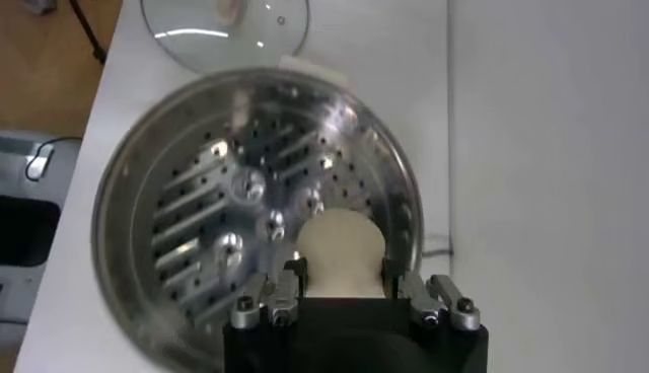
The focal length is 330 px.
Is the spot at (286,130) less than 200 millimeters away from where the picture was taken? (Y/N)

N

Is the spot at (190,152) less than 300 millimeters away from where the picture was taken? (Y/N)

N

Is the spot at (122,124) less than 200 millimeters away from where the picture was taken? (Y/N)

N

Is the spot at (34,76) less than 500 millimeters away from where the picture was taken? (Y/N)

N

